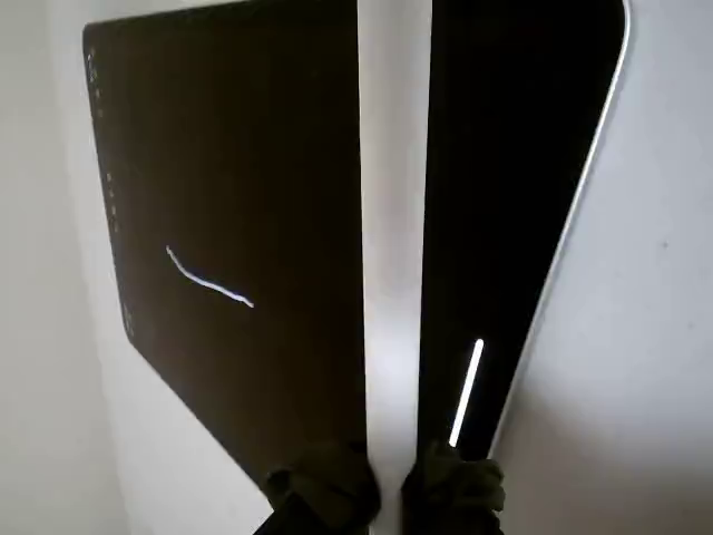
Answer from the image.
> Find the depth of point (x=28, y=512). (Unit: inches)
18.3
> Any idea how far point (x=18, y=398) is from point (x=88, y=505)? (Unit: inches)
7.1
> How far from the camera would you say point (x=88, y=505) is? (Unit: inches)
19.9
> How far back from the lens is point (x=18, y=398)? (Unit: inches)
16.9
> what is distance of point (x=35, y=172) to the camera
(Unit: inches)
14.3
